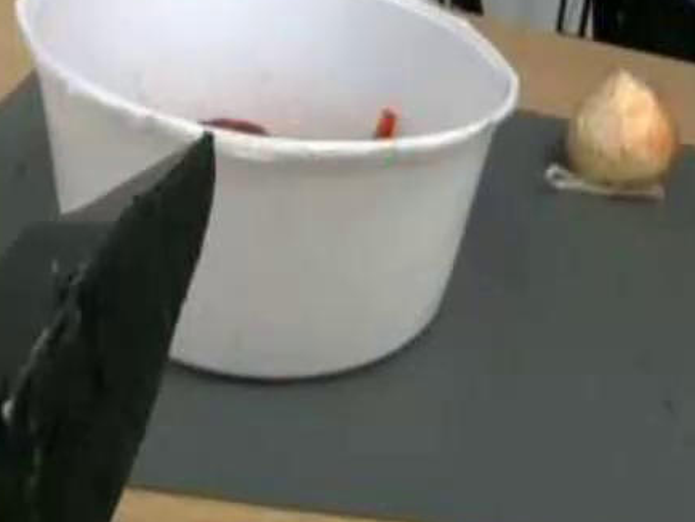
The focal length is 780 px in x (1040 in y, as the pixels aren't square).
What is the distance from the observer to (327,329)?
0.33 meters

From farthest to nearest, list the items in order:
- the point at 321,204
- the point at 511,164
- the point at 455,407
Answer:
1. the point at 511,164
2. the point at 455,407
3. the point at 321,204

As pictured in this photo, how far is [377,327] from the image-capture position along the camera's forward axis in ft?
1.13

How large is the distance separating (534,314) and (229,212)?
7.27 inches

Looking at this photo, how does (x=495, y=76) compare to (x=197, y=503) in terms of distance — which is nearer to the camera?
(x=197, y=503)

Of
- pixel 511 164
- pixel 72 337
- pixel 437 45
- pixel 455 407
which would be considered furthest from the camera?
pixel 511 164

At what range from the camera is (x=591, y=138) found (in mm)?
529

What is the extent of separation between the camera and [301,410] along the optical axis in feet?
1.09

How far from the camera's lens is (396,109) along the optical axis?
1.523 feet

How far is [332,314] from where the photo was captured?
327 mm

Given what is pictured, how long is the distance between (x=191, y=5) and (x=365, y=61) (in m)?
0.10

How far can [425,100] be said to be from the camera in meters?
0.45

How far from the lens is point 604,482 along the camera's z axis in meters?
0.32

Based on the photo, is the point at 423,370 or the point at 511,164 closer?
the point at 423,370

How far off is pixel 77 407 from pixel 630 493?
10.87 inches

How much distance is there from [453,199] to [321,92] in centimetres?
16.9

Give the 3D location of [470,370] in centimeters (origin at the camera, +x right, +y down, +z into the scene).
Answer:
(5.8, 3.9, 36.7)

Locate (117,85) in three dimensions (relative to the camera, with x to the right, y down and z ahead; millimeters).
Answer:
(-117, -69, 419)

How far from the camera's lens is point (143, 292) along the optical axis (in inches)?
4.17

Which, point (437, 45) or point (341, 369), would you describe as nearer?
point (341, 369)

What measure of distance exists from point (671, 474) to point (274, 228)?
18.8 centimetres

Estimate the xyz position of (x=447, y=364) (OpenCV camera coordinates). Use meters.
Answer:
(0.048, 0.036, 0.367)

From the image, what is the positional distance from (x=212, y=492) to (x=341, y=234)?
8.5 centimetres
